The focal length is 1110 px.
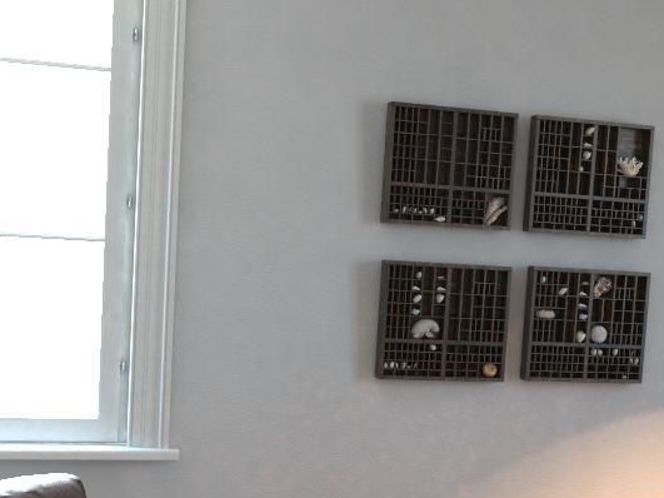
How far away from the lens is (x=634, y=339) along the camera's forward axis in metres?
4.05

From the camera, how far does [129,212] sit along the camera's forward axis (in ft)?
12.4

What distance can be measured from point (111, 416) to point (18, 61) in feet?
3.90

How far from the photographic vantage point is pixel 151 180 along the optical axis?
3.71 m

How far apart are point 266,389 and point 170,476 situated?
1.42ft

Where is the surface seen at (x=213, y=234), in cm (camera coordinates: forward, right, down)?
(377, -40, -5)

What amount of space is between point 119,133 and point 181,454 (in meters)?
1.09

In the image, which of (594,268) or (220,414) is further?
(594,268)

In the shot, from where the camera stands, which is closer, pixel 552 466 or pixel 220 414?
pixel 220 414

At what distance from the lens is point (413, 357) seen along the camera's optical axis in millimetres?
3852

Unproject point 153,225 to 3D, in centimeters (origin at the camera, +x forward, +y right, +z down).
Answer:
(371, -59, -7)

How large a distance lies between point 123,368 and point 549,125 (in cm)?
171

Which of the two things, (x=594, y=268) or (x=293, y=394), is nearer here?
(x=293, y=394)

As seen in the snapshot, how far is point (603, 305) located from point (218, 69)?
1.60m

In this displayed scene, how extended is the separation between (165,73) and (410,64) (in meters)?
0.85

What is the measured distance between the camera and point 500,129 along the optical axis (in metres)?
3.92

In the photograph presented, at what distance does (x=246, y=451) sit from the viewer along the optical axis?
378 centimetres

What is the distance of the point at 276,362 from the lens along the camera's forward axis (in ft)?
12.5

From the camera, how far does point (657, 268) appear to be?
413 centimetres

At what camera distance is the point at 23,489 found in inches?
112

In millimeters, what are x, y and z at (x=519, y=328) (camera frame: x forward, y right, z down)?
(4006, 684, 289)
